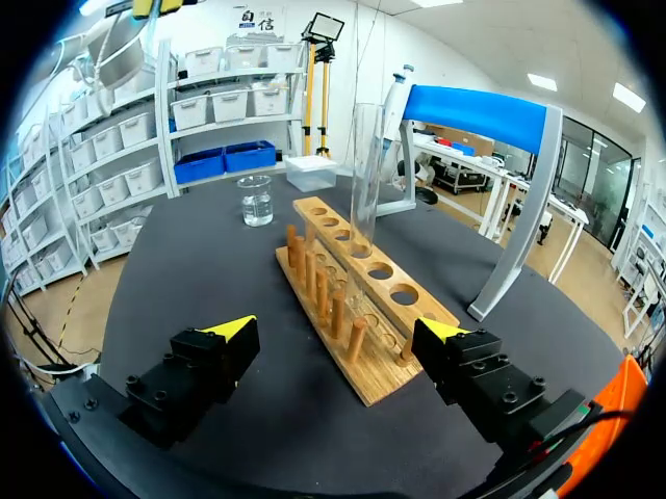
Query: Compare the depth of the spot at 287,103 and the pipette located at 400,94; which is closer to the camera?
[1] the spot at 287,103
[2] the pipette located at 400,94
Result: [2]
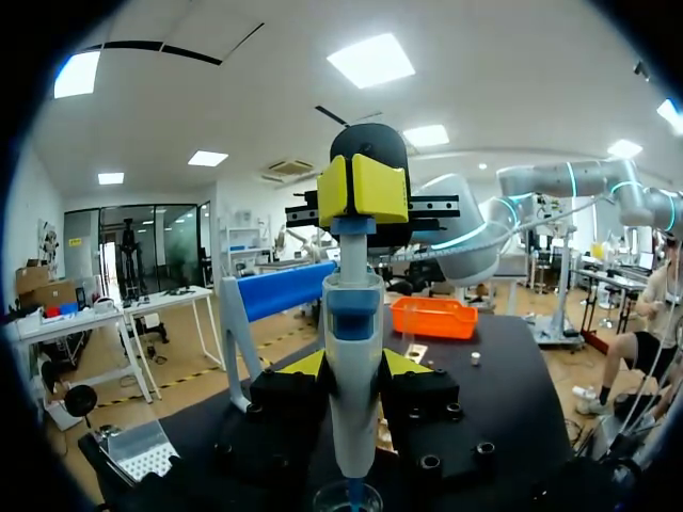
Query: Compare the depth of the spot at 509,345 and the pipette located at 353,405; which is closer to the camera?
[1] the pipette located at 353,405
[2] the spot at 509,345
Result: [1]
